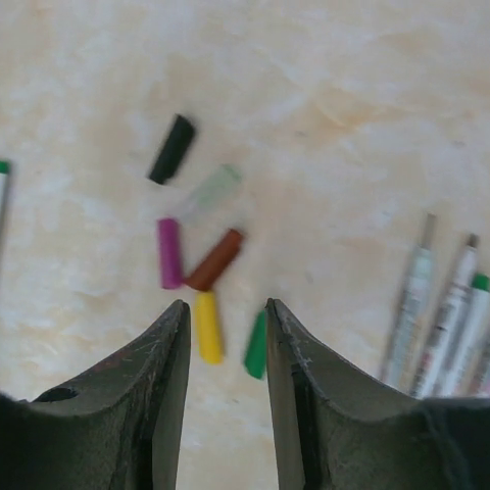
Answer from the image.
fingers to the black cap at column 172, row 148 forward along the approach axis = 128mm.
side shift to align with the yellow cap at column 207, row 327 = Left: 15mm.
the pale translucent cap at column 210, row 191 left or right of hand = Left.
gripper tip distance to the purple cap at column 168, row 252 = 114mm.
distance from fingertips to the brown cap at column 219, row 257 = 105mm.
sideways move to the black cap at column 172, row 148 = Left: 35mm.
the yellow cap at column 207, row 327 z-depth = 255mm.
